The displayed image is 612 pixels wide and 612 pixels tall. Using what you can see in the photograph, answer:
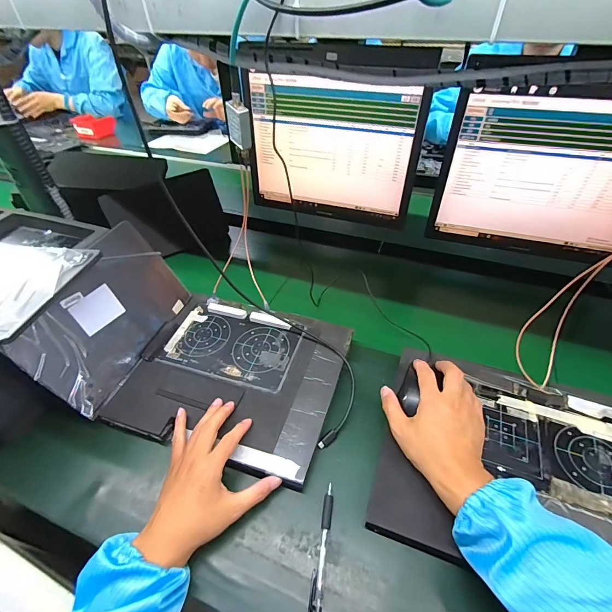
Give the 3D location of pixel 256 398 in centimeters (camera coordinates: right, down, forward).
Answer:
(-7.0, 13.3, 47.8)

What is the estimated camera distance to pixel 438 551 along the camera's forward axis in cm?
34.8

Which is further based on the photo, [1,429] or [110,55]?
[110,55]

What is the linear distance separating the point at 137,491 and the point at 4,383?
223 mm

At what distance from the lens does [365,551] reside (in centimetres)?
36.9

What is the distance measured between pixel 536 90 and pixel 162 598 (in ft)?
2.62

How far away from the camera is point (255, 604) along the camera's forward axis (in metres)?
0.34

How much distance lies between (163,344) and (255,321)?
0.495 feet

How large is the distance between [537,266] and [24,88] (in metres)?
2.23

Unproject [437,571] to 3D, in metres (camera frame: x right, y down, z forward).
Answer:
(0.142, 0.288, 0.357)

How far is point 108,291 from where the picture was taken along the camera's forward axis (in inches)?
20.02

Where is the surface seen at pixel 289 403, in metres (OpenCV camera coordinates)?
(-0.023, 0.138, 0.473)

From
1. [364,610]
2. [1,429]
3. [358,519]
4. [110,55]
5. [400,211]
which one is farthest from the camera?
[110,55]

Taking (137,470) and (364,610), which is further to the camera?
(137,470)

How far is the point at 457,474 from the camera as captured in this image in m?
0.35

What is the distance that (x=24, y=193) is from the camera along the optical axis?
1.910 feet

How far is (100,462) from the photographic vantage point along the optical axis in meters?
0.45

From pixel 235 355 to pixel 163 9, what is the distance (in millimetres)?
421

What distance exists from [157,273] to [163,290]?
0.03 metres

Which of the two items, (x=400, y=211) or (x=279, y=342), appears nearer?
(x=279, y=342)

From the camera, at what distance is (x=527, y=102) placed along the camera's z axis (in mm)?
541

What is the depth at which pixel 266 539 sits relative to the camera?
37.6 cm

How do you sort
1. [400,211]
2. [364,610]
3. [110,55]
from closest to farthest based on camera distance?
[364,610]
[400,211]
[110,55]
